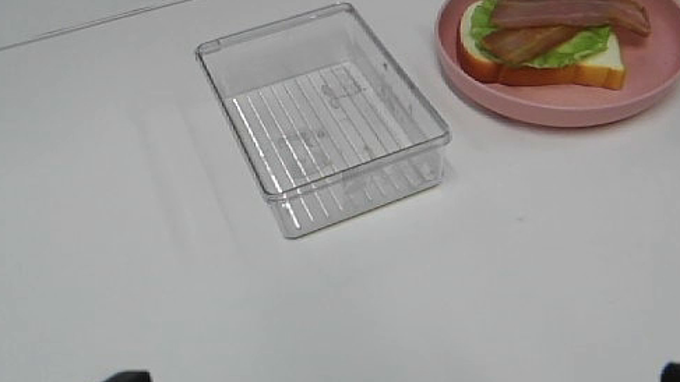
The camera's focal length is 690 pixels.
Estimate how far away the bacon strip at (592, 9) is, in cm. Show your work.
Real size ≈ 12.5 cm
Edge pixels: (496, 5), (646, 12)
Size in pixels = sqrt((646 - 496)^2 + (12 - 5)^2) = 150 px
Distance = focal length * real size / size in pixels = 690 * 12.5 / 150 = 57.5 cm
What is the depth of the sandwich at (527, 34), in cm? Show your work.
Real size ≈ 13.1 cm
Edge pixels: (457, 32), (618, 38)
Size in pixels = sqrt((618 - 457)^2 + (38 - 32)^2) = 161 px
Distance = focal length * real size / size in pixels = 690 * 13.1 / 161 = 56.1 cm
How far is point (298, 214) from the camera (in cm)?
46.4
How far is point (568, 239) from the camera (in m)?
0.463
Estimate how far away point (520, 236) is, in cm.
46.6
